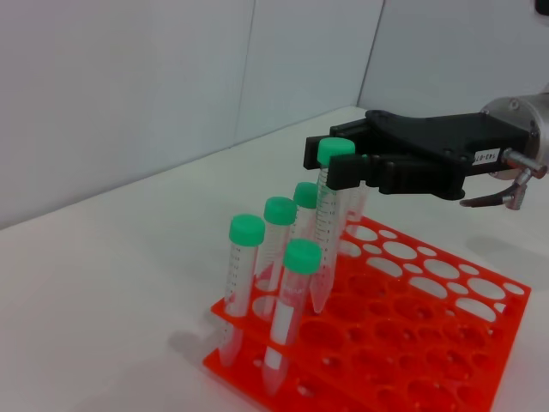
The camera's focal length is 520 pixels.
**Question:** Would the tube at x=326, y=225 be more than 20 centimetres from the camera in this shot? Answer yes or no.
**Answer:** Yes.

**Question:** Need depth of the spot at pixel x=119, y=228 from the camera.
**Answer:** Approximately 48.8 centimetres.

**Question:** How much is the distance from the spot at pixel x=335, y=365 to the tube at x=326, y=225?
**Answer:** Looks like 8.4 centimetres.

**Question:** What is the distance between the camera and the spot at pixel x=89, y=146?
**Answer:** Roughly 50.1 centimetres.

